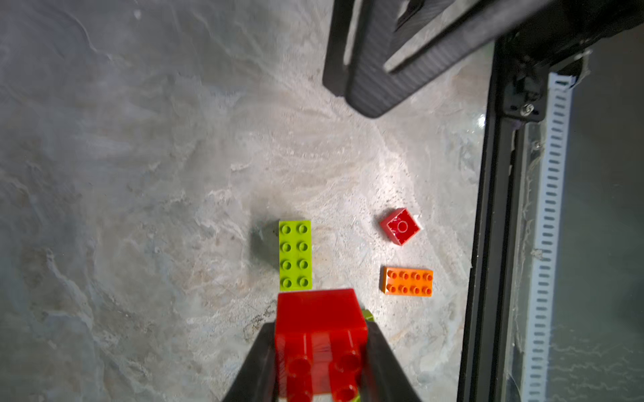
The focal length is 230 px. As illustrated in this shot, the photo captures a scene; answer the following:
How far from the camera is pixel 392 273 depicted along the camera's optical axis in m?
0.281

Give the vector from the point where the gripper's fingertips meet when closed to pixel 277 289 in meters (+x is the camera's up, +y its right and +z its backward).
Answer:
(-0.047, -0.049, -0.180)

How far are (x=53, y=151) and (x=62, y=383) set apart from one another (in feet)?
0.773

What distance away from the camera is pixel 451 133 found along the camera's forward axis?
12.14 inches

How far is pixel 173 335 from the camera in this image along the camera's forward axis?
25.9 centimetres

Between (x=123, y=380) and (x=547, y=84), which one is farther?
(x=547, y=84)

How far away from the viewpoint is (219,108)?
10.53 inches

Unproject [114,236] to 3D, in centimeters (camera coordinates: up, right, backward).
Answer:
(-3.3, -22.7, -25.1)

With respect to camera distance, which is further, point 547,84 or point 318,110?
point 547,84

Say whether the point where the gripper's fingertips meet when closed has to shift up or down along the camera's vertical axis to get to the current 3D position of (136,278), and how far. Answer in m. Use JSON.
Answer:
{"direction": "down", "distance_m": 0.028}

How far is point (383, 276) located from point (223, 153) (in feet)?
0.804

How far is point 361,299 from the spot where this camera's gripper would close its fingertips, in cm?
21.2

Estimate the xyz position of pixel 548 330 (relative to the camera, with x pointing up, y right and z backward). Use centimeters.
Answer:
(-16.8, 33.1, -32.2)

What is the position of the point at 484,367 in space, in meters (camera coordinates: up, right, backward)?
(-0.210, 0.230, -0.311)

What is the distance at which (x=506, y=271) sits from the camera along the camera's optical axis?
31.7 centimetres

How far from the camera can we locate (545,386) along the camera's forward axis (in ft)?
1.052

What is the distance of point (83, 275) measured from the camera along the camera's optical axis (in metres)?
0.247

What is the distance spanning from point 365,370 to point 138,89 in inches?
13.11

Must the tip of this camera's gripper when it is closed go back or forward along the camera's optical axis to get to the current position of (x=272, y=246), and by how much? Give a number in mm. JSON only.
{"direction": "forward", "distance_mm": 180}

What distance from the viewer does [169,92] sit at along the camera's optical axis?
260mm

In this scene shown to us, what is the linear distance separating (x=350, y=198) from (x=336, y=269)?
3.40 inches

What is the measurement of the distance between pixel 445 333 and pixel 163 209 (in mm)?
386

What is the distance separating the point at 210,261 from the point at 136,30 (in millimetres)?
260

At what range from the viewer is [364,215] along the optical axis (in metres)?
0.291

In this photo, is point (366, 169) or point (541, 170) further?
point (541, 170)
